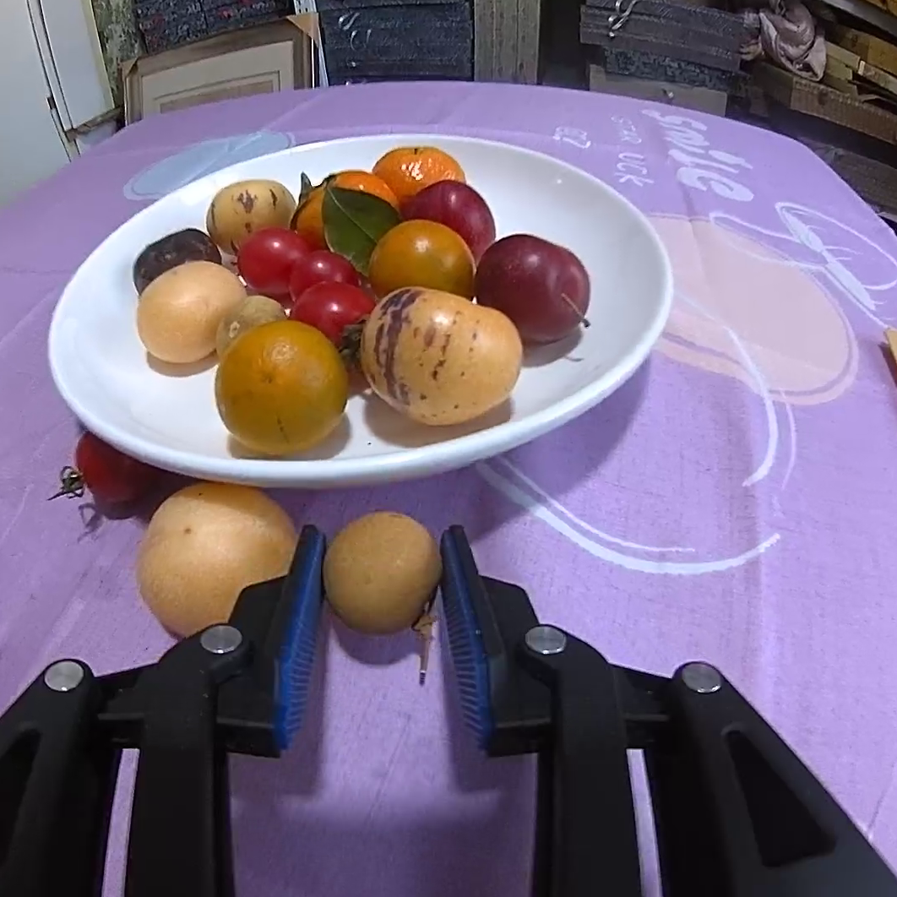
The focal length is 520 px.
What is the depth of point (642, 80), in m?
0.920
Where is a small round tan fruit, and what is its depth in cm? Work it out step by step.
Position in the image: (381, 568)
Endpoints: (351, 627), (407, 516)
Apparent span = sqrt((407 - 351)^2 + (627 - 516)^2) = 124 px
Actual span ≈ 2.8 cm
Distance = focal length * actual span / apparent span = 520 * 2.8 / 124 = 11.7 cm
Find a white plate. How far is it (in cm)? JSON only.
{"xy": [517, 191], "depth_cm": 25.4}
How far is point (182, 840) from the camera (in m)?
0.039
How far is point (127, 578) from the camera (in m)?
0.149
